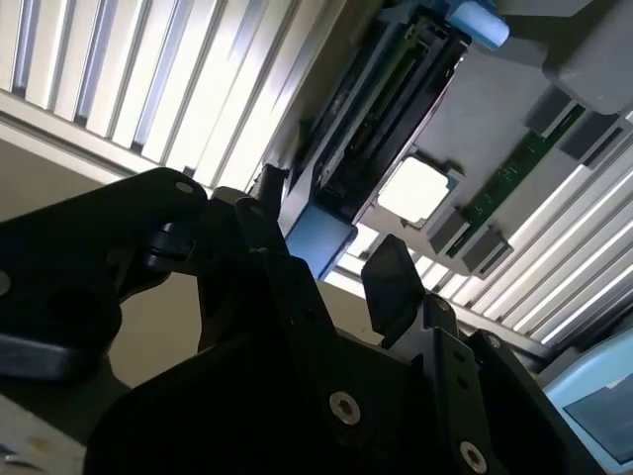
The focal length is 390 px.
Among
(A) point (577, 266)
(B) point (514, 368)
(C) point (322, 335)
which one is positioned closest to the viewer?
(C) point (322, 335)

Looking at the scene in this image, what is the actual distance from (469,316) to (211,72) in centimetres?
30.8

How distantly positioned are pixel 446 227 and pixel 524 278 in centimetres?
10.9

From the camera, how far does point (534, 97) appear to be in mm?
260

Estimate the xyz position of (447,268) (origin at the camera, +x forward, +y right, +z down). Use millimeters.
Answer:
(345, 117, 29)

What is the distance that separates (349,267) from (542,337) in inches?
8.61

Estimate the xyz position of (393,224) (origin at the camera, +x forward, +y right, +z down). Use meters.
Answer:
(0.312, 0.062, -0.009)

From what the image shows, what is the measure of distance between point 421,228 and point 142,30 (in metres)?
0.237

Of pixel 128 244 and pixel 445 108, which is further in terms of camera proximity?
pixel 445 108

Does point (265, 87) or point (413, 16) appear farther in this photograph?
point (265, 87)

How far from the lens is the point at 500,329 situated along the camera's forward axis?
1.261ft

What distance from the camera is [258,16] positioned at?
242 millimetres

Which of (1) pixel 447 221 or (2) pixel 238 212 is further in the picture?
(1) pixel 447 221

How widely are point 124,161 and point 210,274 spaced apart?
23.5 centimetres

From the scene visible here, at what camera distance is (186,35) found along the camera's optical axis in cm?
24.9

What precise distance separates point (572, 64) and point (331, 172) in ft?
0.278

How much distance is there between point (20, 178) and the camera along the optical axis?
305mm

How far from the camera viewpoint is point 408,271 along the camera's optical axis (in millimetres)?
132

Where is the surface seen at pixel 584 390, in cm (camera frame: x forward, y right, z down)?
(37.3, 25.9, 14.9)

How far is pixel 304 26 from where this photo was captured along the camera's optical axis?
0.804ft

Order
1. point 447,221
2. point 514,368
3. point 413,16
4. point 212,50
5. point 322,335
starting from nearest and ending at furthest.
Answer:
point 322,335 → point 514,368 → point 413,16 → point 212,50 → point 447,221

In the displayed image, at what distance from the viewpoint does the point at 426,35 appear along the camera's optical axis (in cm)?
11.3

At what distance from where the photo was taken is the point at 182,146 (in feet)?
0.947
